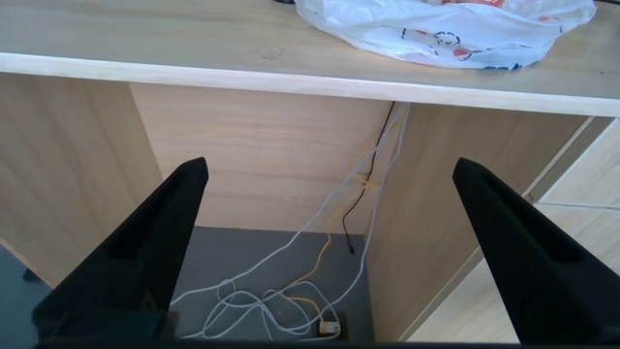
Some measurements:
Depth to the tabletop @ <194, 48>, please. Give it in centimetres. Close to 30.0 cm.
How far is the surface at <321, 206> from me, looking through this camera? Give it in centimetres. Maybe 113.5 cm.
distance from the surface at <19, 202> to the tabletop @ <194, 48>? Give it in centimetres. Best guess: 48.5 cm.
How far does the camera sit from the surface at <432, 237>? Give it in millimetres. I'd estimate 665 mm.
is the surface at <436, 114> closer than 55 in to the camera yes
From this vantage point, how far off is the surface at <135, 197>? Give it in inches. That's 35.0 in.
